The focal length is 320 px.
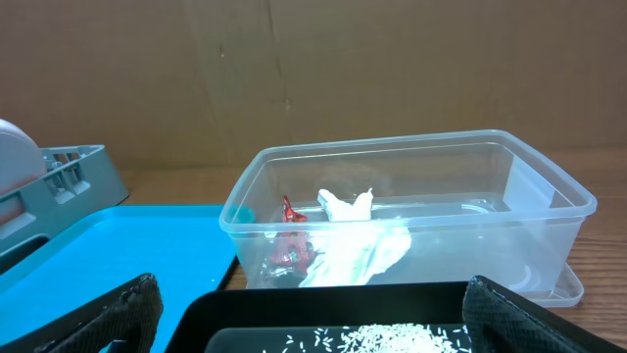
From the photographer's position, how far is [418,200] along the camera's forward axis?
0.45 meters

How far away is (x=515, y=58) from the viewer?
0.51m

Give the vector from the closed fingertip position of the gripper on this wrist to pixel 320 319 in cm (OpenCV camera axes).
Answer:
(0.9, 9.7, 19.6)

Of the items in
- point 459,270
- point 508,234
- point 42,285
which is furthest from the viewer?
point 42,285

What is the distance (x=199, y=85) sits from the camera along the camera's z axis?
0.61 metres

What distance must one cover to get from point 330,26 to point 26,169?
1.636ft

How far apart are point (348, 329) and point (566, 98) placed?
53.0 centimetres

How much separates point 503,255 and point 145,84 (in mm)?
658

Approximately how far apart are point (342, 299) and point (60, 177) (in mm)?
477

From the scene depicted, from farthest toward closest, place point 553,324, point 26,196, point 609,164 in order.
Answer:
point 609,164 → point 26,196 → point 553,324

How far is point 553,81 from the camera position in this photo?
515 mm

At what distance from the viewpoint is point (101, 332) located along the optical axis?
7.0cm

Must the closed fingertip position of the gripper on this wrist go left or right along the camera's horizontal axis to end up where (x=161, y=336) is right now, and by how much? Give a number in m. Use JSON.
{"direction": "left", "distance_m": 0.145}

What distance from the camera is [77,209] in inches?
20.04

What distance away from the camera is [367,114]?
1.922 ft

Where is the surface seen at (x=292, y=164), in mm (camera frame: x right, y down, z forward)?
(-25, -15, 434)

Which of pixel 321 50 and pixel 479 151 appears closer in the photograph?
pixel 479 151

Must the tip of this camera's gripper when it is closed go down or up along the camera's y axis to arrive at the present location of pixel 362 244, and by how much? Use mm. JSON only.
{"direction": "down", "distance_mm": 24}

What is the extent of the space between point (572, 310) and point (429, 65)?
15.55 inches

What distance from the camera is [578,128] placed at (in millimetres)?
542

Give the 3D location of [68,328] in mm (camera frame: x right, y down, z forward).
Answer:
(-48, 30, 62)

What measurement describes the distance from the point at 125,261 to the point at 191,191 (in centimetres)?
19.5

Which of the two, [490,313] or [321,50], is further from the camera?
[321,50]

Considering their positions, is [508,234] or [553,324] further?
[508,234]

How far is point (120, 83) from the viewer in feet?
2.09

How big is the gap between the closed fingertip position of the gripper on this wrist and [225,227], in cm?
19.8

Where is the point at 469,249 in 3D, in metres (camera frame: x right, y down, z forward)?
(0.132, 0.062, 0.262)
